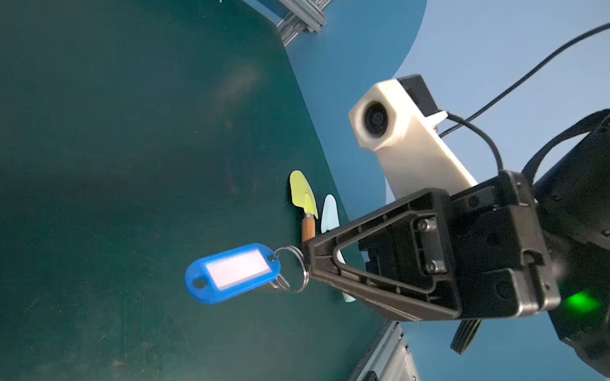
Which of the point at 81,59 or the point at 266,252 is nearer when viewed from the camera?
the point at 266,252

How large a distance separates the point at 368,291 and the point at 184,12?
47.6cm

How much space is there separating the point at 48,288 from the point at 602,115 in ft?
1.260

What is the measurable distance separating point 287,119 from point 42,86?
39.4cm

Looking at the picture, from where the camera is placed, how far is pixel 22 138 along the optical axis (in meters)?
0.212

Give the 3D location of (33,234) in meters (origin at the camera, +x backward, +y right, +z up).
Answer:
(-0.191, -0.204, -0.030)

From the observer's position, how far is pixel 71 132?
244 millimetres

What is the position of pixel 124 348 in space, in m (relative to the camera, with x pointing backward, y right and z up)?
(-0.204, -0.150, -0.121)

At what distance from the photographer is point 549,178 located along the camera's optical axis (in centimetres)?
19.2

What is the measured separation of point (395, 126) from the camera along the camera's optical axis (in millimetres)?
179

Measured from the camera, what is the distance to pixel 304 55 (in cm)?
73.3

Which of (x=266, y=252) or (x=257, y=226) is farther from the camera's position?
(x=257, y=226)

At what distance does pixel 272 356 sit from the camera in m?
0.321

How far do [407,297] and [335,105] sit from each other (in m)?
0.605

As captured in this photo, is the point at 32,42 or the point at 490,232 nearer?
the point at 490,232

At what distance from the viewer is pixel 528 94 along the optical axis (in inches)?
21.56

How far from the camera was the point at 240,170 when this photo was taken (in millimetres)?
407

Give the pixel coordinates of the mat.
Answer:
(63, 134)
